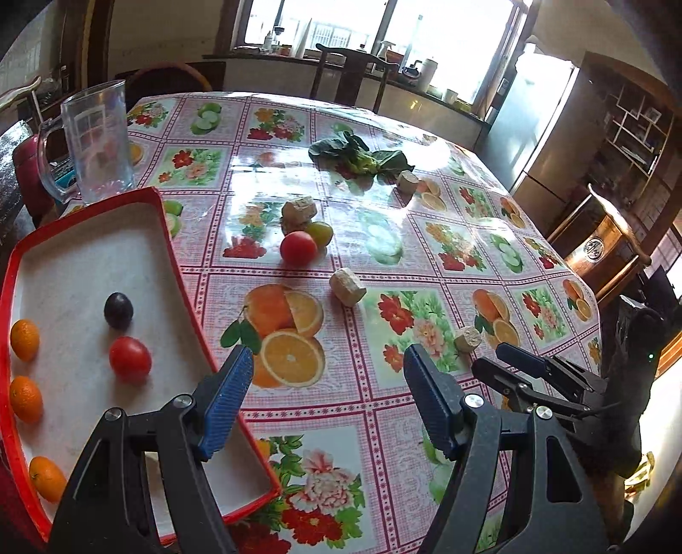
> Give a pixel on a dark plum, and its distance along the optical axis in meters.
column 118, row 309, 0.147 m
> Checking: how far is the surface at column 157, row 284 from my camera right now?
About 0.189 m
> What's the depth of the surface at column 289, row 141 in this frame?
About 0.381 m
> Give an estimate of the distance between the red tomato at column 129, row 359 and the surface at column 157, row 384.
About 0.029 m
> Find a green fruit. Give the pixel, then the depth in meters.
column 320, row 232, 0.252 m
